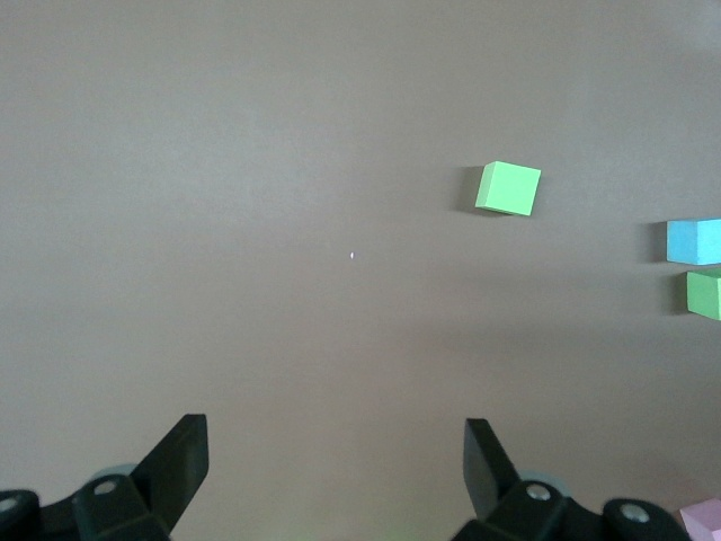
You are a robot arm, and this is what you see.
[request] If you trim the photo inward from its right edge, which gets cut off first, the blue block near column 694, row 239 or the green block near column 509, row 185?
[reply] the blue block
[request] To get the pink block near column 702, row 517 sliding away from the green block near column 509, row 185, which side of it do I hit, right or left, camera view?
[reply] left
